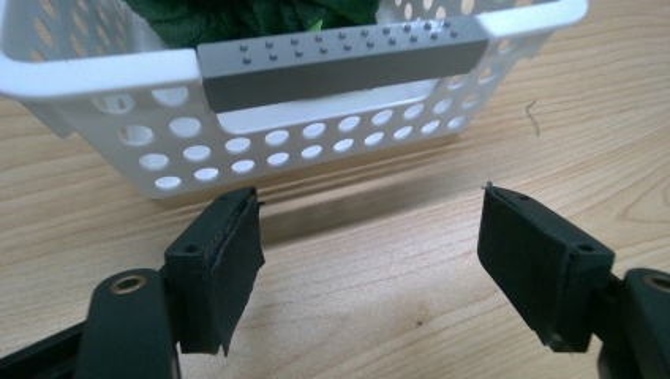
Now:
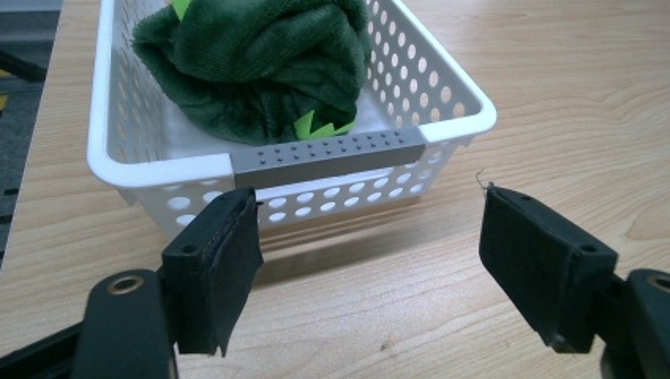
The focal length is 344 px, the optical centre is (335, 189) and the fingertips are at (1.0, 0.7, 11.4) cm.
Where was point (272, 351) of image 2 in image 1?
[277, 330]
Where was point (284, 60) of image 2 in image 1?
out of view
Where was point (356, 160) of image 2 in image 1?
[387, 63]
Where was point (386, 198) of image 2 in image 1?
[417, 135]
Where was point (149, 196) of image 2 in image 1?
[89, 124]
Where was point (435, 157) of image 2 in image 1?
[487, 74]
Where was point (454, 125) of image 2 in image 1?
[527, 15]
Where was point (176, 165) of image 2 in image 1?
[113, 67]
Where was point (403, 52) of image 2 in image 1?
out of view
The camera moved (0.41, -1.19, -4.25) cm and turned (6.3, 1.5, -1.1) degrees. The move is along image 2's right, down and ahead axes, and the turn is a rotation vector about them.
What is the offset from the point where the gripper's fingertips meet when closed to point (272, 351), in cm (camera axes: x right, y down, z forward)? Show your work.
Match in image 1: (277, 330)
Lens distortion: small
Without the rotation = (277, 330) rotated by (-6.3, -1.5, 1.1) degrees = (261, 376)
Shift in y = 376 − 351 = 25 px
Pixels from centre = 376 − 189 = 187 px
Depth = (focal length × move down − pixels from centre × move ahead) / shift = (344 × (-1.19) − 187 × (-4.25)) / 25 = (-409.36 − (-794.75)) / 25 = 385.39 / 25 = 15.4 cm
Right of the camera = (x − centre x) × depth / focal length = (272 − 335) × 15.4 / 344 = -2.8 cm
Down from the camera = (y − centre y) × depth / focal length = (351 − 189) × 15.4 / 344 = 7.3 cm
Offset = (right, down, depth) − fingertips = (-2.8, 7.3, 15.4) − (1.0, 0.7, 11.4) = (-3.8, 6.6, 4.0) cm
Is that point where the fingertips would close? no
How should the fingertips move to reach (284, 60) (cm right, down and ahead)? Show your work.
Match in image 1: out of view, so can't triangulate
Depth by eye ≈ 17.6 cm
Right of the camera = (x − centre x) × depth / focal length = (284 − 335) × 17.6 / 344 = -2.6 cm
Down from the camera = (y − centre y) × depth / focal length = (60 − 189) × 17.6 / 344 = -6.6 cm
Offset = (right, down, depth) − fingertips = (-2.6, -6.6, 17.6) − (1.0, 0.7, 11.4) = (-3.6, -7.3, 6.2) cm
Is that point where the fingertips would close? no
